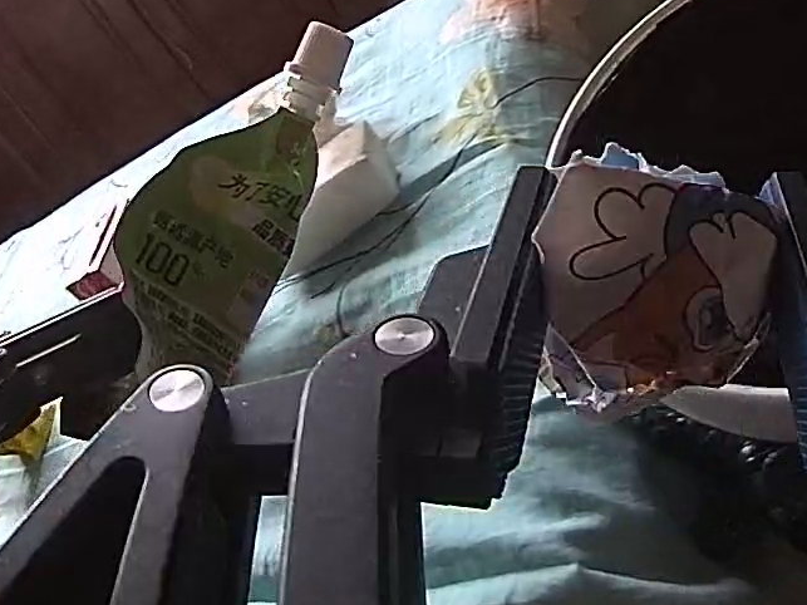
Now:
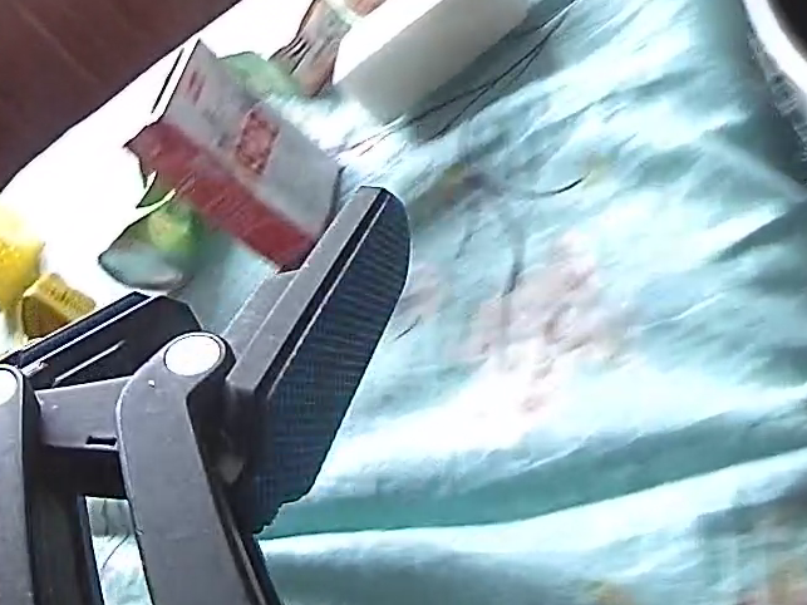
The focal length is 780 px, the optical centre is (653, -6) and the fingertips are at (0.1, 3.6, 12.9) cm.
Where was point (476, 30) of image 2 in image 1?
[353, 208]
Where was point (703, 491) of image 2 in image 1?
[484, 590]
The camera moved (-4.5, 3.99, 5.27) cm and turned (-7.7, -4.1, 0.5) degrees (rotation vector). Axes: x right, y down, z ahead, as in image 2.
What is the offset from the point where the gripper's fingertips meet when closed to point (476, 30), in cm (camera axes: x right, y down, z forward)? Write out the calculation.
Match in image 1: (353, 208)
Lens distortion: too large to triangulate
Depth ~ 29.5 cm
Right of the camera = (x - centre x) * depth / focal length = (476 - 653) * 29.5 / 780 = -6.7 cm
Down from the camera = (y - centre y) * depth / focal length = (30 - (-6)) * 29.5 / 780 = 1.4 cm
From the fingertips = (right, down, depth) - fingertips = (-6.7, 1.4, 29.5) - (0.1, 3.6, 12.9) = (-6.8, -2.2, 16.6) cm
Would the fingertips close on that exact spot? no
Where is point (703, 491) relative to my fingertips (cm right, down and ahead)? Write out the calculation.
Match in image 1: (484, 590)
Lens distortion: too large to triangulate
Depth ~ 14.4 cm
Right of the camera ~ 1.1 cm
Down from the camera ~ 10.8 cm
From the fingertips = (right, down, depth) - fingertips = (1.1, 10.8, 14.4) - (0.1, 3.6, 12.9) = (1.0, 7.2, 1.5) cm
Would the fingertips close on that exact spot? no
